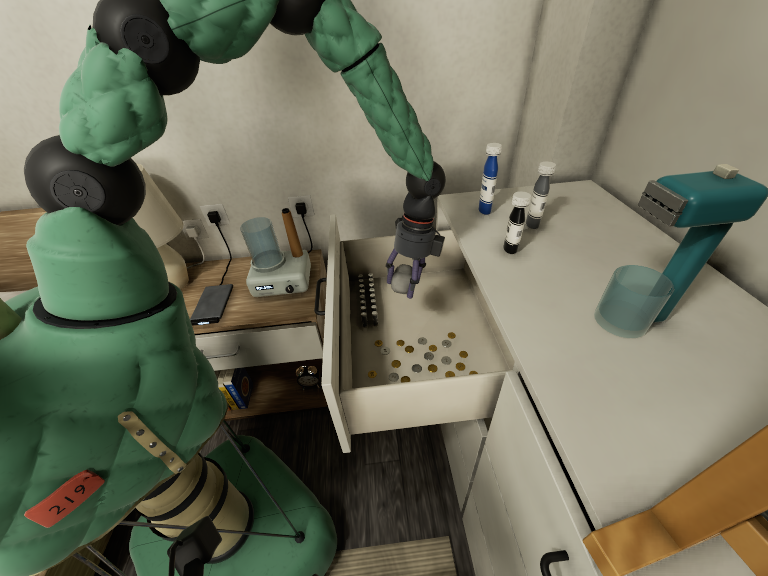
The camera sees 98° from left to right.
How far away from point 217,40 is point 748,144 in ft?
2.88

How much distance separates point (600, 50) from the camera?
0.81 metres

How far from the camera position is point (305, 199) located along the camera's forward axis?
49.01 inches

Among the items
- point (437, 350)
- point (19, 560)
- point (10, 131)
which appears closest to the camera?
point (19, 560)

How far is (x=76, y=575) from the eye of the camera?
913mm

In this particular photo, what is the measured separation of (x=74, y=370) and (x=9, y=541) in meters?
0.21

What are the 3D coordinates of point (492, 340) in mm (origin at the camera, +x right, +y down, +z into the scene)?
(283, 137, 878)

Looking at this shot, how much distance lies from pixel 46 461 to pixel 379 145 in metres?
1.09

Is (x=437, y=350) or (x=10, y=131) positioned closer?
(x=437, y=350)

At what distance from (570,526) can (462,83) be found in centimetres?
112.8

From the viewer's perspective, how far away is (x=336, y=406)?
0.59 meters

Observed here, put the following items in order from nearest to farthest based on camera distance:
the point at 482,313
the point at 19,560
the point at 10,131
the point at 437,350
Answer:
the point at 19,560 < the point at 437,350 < the point at 482,313 < the point at 10,131

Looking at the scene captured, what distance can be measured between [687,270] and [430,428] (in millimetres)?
1079

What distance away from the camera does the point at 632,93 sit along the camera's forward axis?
0.84 meters

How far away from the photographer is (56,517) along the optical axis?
0.41 m

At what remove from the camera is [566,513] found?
0.40m

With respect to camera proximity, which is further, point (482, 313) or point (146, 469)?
point (482, 313)

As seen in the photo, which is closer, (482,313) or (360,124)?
(482,313)

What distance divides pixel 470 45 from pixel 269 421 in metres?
1.54

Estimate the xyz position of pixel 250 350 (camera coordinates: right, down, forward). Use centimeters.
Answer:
(-45.0, 21.1, 113.5)

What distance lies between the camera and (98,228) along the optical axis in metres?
0.41

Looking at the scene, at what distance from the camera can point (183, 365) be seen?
494 mm

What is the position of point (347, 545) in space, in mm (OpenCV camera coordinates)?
(-117, 829, 1083)
